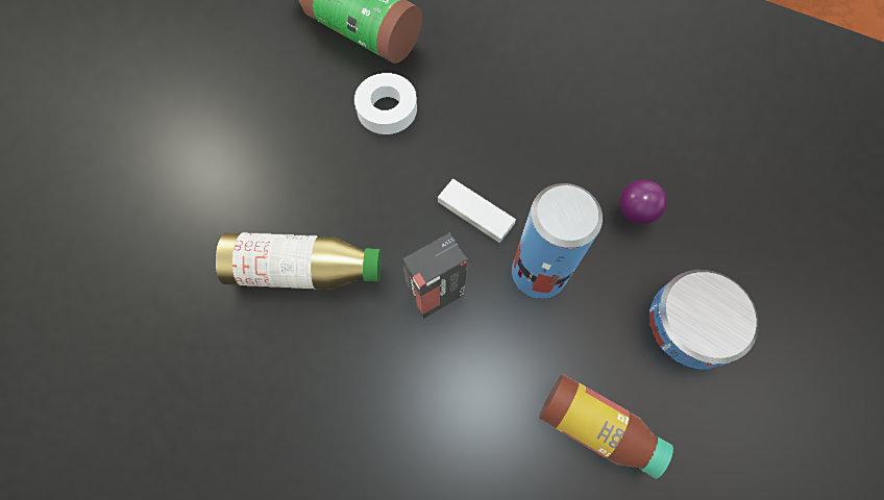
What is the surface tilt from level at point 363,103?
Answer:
About 0 degrees
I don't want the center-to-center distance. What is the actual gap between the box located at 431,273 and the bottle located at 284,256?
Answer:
About 1.1 inches
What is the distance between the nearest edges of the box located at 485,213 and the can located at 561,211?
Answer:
About 0.8 inches
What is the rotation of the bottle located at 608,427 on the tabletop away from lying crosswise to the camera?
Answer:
About 31 degrees
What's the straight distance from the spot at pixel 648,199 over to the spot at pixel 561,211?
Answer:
About 5.9 inches
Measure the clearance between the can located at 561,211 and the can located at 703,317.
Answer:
About 3.1 inches
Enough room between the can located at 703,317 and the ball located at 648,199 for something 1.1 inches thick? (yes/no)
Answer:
Yes
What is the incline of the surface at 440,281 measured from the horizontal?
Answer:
About 90 degrees
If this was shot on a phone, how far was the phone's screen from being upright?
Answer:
About 68 degrees
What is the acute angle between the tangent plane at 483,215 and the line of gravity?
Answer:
About 90 degrees
